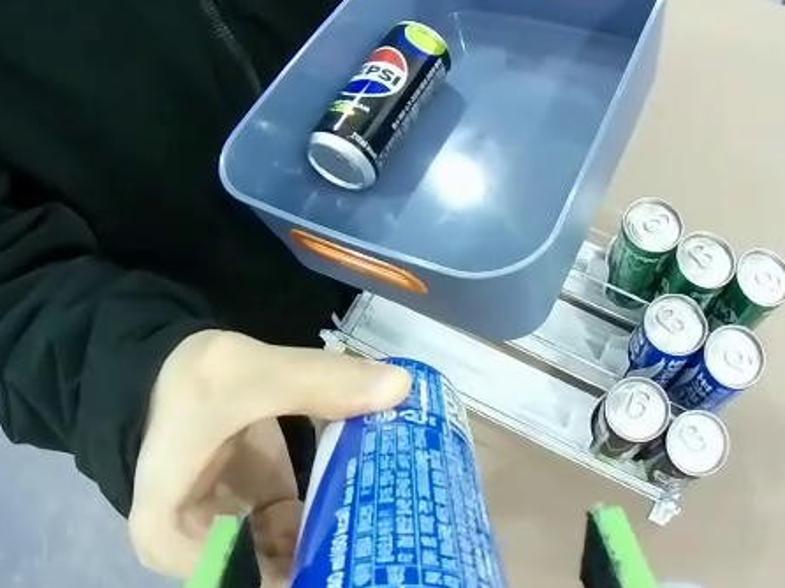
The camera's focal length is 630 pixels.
Q: Could a parallel gripper set to 66 mm close around the black can at pixel 379,104?
A. Yes
B. No
A: A
Q: what is distance of the black can at pixel 379,104 to the camera
A. 189 mm
B. 380 mm
C. 94 mm
A: B
Q: camera to the blue-and-white beverage can at pixel 393,558 distance pls
A. 116 mm
B. 56 mm
A: A
